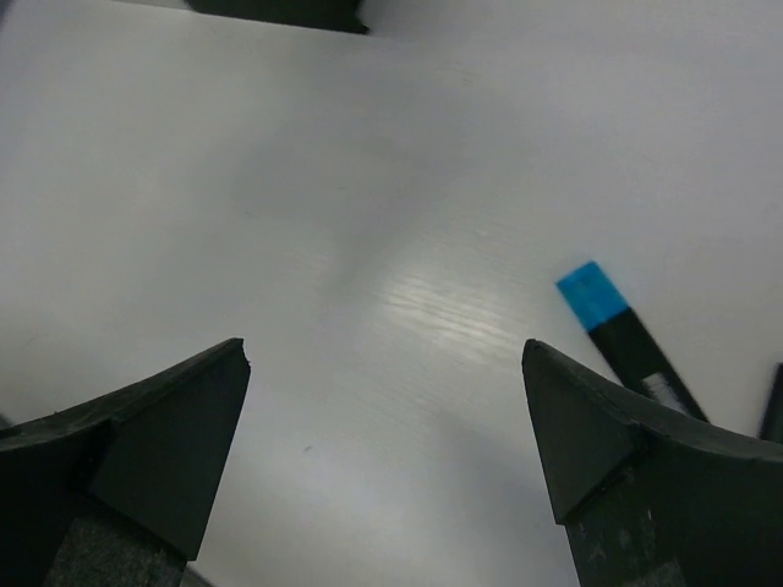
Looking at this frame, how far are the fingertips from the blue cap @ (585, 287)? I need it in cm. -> 15.5
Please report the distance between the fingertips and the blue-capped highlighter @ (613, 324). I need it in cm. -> 15.5
